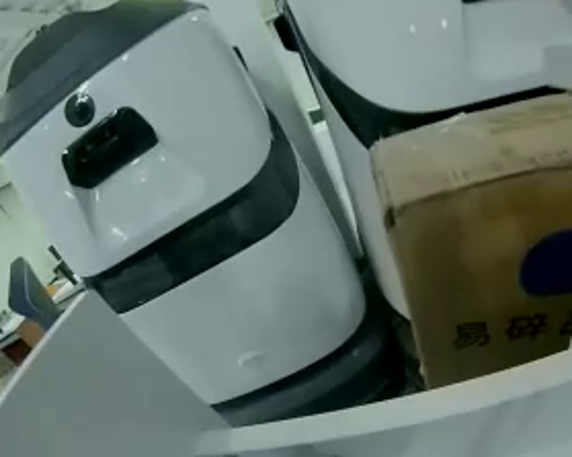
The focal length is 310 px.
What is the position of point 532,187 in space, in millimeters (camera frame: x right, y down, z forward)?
(166, -36, 184)

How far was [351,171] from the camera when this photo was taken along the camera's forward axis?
62.0 cm

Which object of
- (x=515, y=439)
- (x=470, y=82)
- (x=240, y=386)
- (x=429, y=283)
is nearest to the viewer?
(x=515, y=439)

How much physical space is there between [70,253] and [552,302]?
2.371ft

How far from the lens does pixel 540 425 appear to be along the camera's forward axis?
0.340 ft

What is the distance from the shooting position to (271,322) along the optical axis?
614 mm

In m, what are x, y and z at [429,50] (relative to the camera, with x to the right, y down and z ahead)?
(0.187, -0.245, 0.386)

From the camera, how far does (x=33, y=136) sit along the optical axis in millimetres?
444

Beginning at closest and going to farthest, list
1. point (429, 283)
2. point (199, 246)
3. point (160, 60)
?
point (429, 283)
point (160, 60)
point (199, 246)

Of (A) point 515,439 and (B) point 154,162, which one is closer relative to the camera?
(A) point 515,439

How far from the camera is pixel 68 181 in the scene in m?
0.478

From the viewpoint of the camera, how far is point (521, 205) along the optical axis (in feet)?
0.629

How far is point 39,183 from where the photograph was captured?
1.569ft

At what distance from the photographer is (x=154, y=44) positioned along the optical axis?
0.451 m

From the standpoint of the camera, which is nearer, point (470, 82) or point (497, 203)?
point (497, 203)

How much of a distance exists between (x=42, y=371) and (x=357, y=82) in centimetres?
51.6

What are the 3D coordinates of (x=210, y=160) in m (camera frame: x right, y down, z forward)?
(-0.123, -0.113, 0.511)

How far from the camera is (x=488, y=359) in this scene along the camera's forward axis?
25.6 centimetres

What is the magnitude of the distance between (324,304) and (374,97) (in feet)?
1.349

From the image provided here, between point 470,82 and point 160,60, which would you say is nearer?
point 470,82

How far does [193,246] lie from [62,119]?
0.308 m

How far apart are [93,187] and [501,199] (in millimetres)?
564

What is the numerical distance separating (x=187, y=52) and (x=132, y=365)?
49.6 cm
